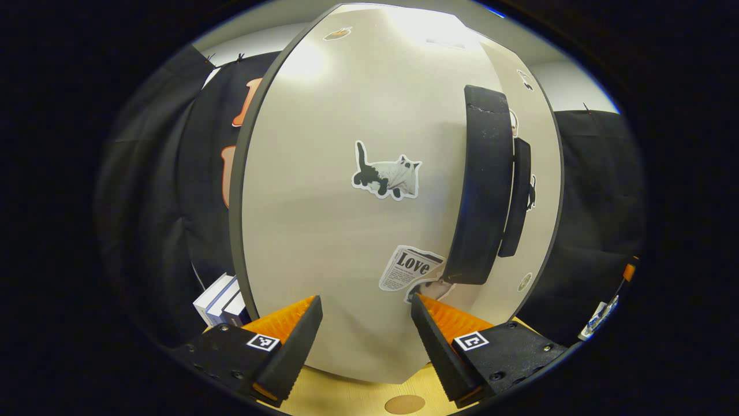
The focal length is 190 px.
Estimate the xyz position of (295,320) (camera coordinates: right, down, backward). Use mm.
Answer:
(-48, 81, -94)

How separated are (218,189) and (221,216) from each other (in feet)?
0.400

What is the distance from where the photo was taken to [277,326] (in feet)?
0.267

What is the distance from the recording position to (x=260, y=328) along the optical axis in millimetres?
75

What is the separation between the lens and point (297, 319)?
0.096m

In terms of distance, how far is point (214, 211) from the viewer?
55.9 cm

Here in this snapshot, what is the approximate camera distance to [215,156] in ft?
1.731

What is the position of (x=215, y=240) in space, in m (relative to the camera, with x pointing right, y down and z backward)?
(-0.648, 0.143, -0.575)

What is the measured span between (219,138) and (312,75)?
72.2 cm

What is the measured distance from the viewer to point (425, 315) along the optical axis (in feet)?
0.330

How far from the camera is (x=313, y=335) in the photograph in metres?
0.103

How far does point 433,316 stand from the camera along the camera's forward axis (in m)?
0.098

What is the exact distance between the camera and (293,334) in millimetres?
77

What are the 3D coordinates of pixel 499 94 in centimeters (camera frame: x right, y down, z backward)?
(8.7, -8.8, -7.4)
